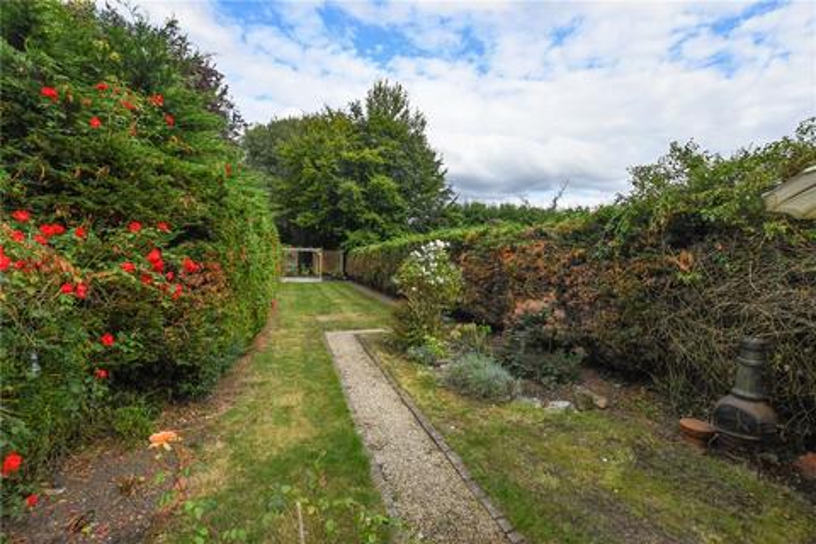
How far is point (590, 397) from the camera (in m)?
4.293
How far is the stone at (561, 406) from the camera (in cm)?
424.4
